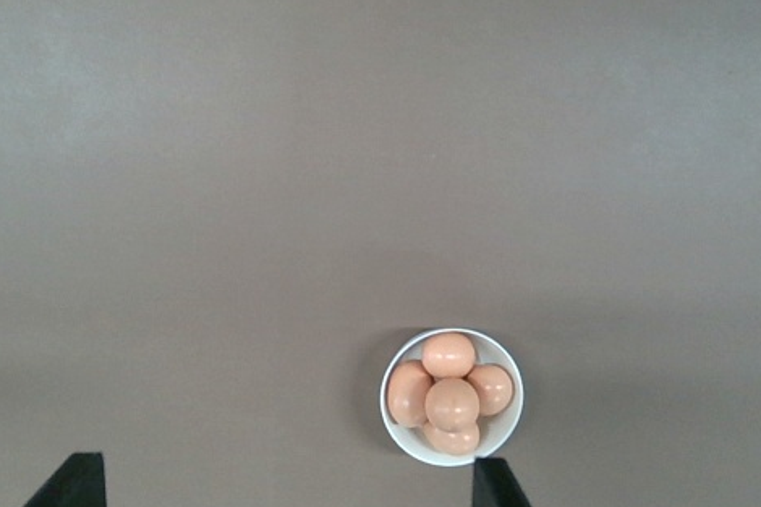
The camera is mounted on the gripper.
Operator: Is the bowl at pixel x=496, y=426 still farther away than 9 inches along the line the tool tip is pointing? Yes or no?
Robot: yes
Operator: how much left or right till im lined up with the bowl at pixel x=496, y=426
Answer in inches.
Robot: 5.9 inches to the right, approximately.
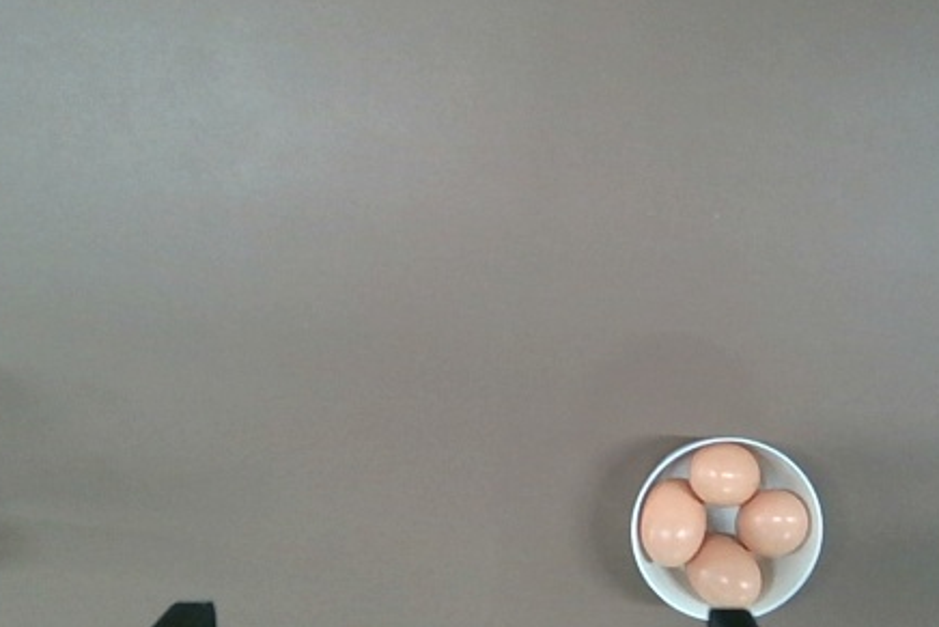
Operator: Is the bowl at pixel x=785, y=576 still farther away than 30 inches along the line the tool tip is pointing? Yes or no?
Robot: no
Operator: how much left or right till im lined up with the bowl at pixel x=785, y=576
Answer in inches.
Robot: 7.1 inches to the right, approximately.
